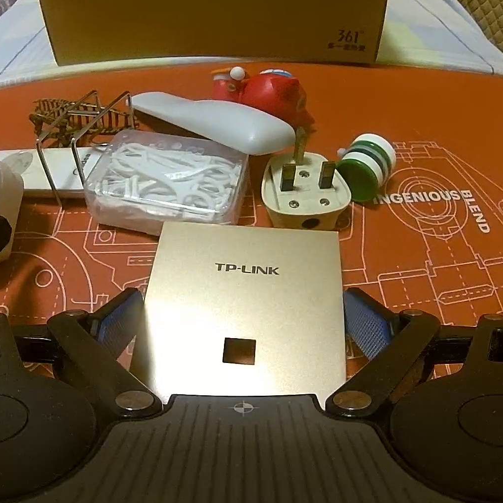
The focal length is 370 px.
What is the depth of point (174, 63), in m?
0.338
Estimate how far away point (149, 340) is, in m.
0.123
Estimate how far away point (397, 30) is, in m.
0.404
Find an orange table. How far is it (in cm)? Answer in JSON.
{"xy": [467, 139], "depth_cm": 26.4}
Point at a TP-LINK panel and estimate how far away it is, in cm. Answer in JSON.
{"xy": [244, 298], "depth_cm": 13.5}
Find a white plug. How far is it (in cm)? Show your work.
Position in the image: (304, 193)
Edges: (260, 188), (350, 193)
Size in pixels = √((350 - 260)² + (193 - 188)²) = 90 px
Real size ≈ 4.9 cm
Distance = focal length × real size / size in pixels = 370 × 4.9 / 90 = 20.1 cm
